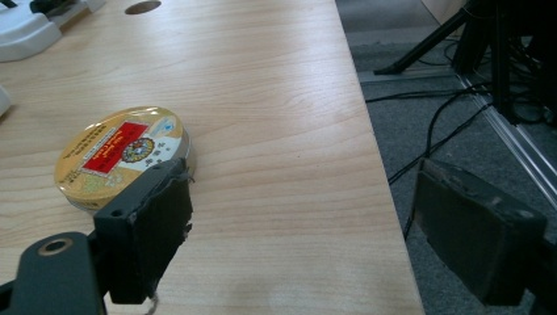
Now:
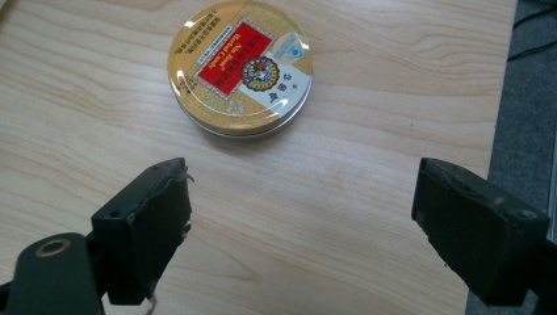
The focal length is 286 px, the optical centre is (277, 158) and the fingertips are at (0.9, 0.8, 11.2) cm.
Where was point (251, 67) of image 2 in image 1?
[130, 148]
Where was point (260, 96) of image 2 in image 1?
[137, 165]
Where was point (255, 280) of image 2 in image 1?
out of view
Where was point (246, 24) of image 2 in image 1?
[127, 122]
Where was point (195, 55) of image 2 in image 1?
[81, 155]
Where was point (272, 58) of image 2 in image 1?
[148, 136]
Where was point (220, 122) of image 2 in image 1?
[97, 195]
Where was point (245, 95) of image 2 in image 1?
[123, 168]
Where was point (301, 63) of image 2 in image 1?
[173, 132]
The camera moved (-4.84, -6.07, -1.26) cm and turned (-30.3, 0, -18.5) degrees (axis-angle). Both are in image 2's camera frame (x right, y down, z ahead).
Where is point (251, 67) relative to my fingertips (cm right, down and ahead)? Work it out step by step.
Match in image 1: (130, 148)
Lens distortion: small
With the camera's turn undone = (130, 148) rotated by (30.3, 0, 18.5) degrees = (137, -84)
Parallax in y = -84 − 67 = -151 px
Pixels from centre = -84 − 158 = -242 px
Depth = (focal length × move down − pixels from centre × move ahead) ÷ parallax = (286 × (-6.07) − (-242) × (-1.26)) ÷ (-151) = (-1736.02 − 304.92) ÷ (-151) = -2040.94 ÷ (-151) = 13.5 cm
Right of the camera = (x − centre x) × depth ÷ focal length = (251 − 277) × 13.5 ÷ 286 = -1.2 cm
Down from the camera = (y − centre y) × depth ÷ focal length = (67 − 158) × 13.5 ÷ 286 = -4.3 cm
Offset = (right, down, depth) − fingertips = (-1.2, -4.3, 13.5) − (0.9, 0.8, 11.2) = (-2.1, -5.1, 2.3) cm
Would closing now pinch that exact spot? no
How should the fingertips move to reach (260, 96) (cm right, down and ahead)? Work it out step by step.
Match in image 1: (137, 165)
Lens distortion: small
With the camera's turn undone = (137, 165) rotated by (30.3, 0, 18.5) degrees = (144, -55)
Parallax in y = -55 − 96 = -151 px
Pixels from centre = -55 − 158 = -213 px
Depth = (focal length × move down − pixels from centre × move ahead) ÷ parallax = (286 × (-6.07) − (-213) × (-1.26)) ÷ (-151) = (-1736.02 − 268.38) ÷ (-151) = -2004.4 ÷ (-151) = 13.3 cm
Right of the camera = (x − centre x) × depth ÷ focal length = (260 − 277) × 13.3 ÷ 286 = -0.8 cm
Down from the camera = (y − centre y) × depth ÷ focal length = (96 − 158) × 13.3 ÷ 286 = -2.9 cm
Offset = (right, down, depth) − fingertips = (-0.8, -2.9, 13.3) − (0.9, 0.8, 11.2) = (-1.7, -3.7, 2.1) cm
Would closing now pinch that exact spot? no
